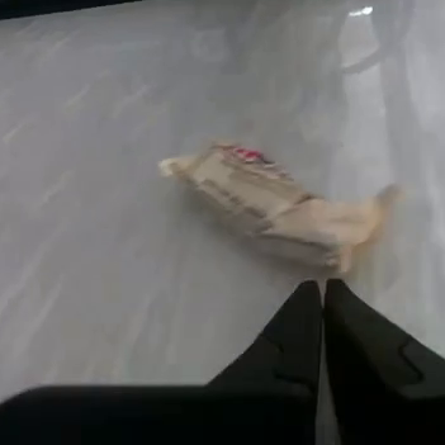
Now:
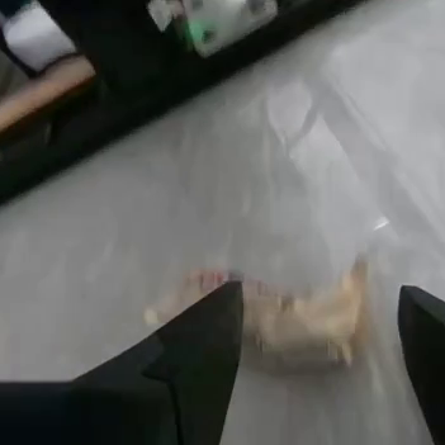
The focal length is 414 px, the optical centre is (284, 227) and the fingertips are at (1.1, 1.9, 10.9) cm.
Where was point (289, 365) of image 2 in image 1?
[284, 255]
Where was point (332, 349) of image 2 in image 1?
[332, 253]
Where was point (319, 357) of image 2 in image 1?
[315, 256]
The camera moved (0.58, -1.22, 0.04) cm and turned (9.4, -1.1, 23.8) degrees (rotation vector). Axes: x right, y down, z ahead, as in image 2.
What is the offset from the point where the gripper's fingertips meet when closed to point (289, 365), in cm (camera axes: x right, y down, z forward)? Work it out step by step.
In image 1: (284, 255)
Lens distortion: small
Without the rotation = (284, 255) rotated by (-9.4, 1.1, -23.8) degrees = (318, 319)
Parallax in y = 319 - 365 = -46 px
Pixels from centre = 319 - 227 = 92 px
Depth = (focal length * move down - pixels from centre * move ahead) / parallax = (414 * (-1.22) - 92 * 0.04) / (-46) = (-505.08 - 3.68) / (-46) = -508.76 / (-46) = 11.1 cm
Right of the camera = (x - centre x) * depth / focal length = (289 - 284) * 11.1 / 414 = 0.1 cm
Down from the camera = (y - centre y) * depth / focal length = (365 - 227) * 11.1 / 414 = 3.7 cm
From the fingertips = (right, down, depth) - fingertips = (0.1, 3.7, 11.1) - (1.1, 1.9, 10.9) = (-1.0, 1.8, 0.2) cm
If I closed now, would that point be between the fingertips? no
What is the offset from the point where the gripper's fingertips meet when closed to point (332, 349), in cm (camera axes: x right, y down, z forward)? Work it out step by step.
In image 1: (332, 253)
Lens distortion: small
Without the rotation = (332, 253) rotated by (-9.4, 1.1, -23.8) degrees = (362, 297)
Parallax in y = 297 - 349 = -52 px
Pixels from centre = 297 - 227 = 70 px
Depth = (focal length * move down - pixels from centre * move ahead) / parallax = (414 * (-1.22) - 70 * 0.04) / (-52) = (-505.08 - 2.8) / (-52) = -507.88 / (-52) = 9.8 cm
Right of the camera = (x - centre x) * depth / focal length = (332 - 284) * 9.8 / 414 = 1.1 cm
Down from the camera = (y - centre y) * depth / focal length = (349 - 227) * 9.8 / 414 = 2.9 cm
From the fingertips = (right, down, depth) - fingertips = (1.1, 2.9, 9.8) - (1.1, 1.9, 10.9) = (0.0, 1.0, -1.1) cm
If I closed now, would that point be between the fingertips? yes
